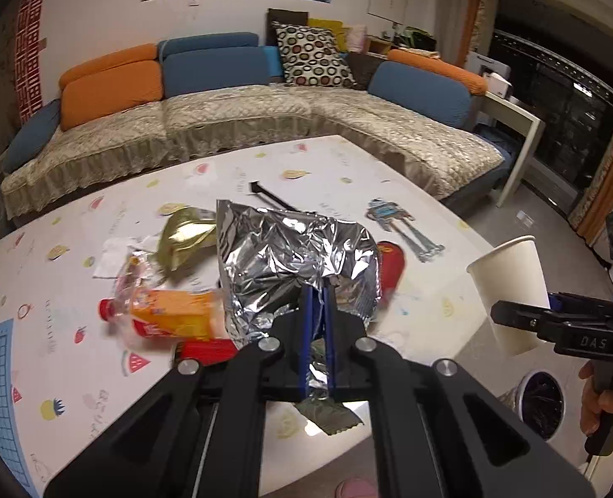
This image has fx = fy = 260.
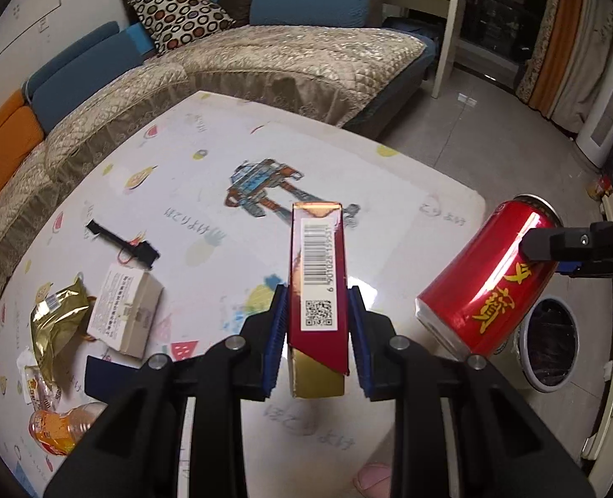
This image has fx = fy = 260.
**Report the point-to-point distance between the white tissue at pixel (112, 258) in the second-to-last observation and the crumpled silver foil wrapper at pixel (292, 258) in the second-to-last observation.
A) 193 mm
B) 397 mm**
B) 397 mm

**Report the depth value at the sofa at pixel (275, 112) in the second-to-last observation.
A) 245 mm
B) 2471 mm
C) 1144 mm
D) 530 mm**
C) 1144 mm

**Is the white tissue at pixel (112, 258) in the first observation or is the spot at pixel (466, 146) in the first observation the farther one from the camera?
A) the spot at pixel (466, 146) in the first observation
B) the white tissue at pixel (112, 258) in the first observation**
A) the spot at pixel (466, 146) in the first observation

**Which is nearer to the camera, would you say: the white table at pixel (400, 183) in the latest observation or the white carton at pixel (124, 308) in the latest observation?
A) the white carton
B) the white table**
A) the white carton

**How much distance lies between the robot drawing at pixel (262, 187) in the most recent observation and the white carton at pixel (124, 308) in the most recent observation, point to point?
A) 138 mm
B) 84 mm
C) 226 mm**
C) 226 mm

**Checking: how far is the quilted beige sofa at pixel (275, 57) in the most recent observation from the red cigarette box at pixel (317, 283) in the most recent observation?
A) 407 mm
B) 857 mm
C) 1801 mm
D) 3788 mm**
B) 857 mm

